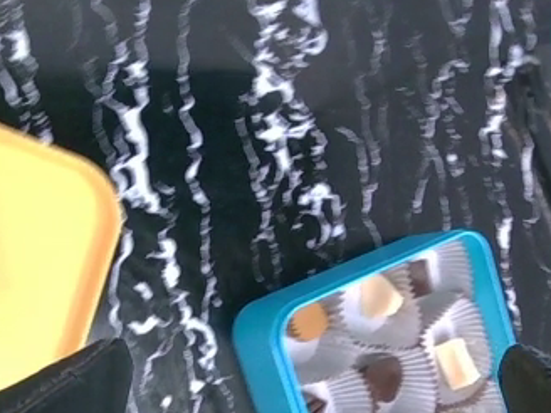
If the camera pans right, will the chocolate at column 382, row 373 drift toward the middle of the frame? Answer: yes
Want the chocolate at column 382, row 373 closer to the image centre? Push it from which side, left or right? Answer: right
